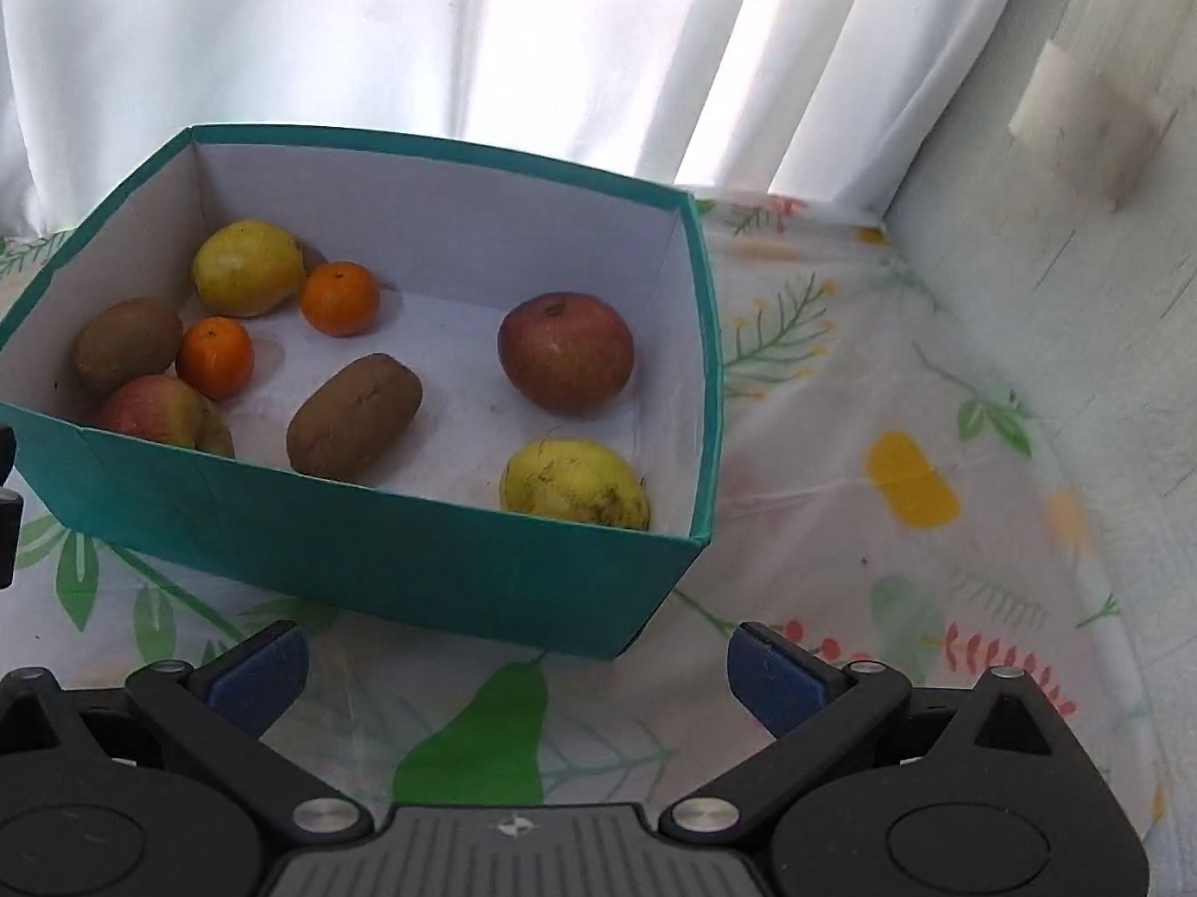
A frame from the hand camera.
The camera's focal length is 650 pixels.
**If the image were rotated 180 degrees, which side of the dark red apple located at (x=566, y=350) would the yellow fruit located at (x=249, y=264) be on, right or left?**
right

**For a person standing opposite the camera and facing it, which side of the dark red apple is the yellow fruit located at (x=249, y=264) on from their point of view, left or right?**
right

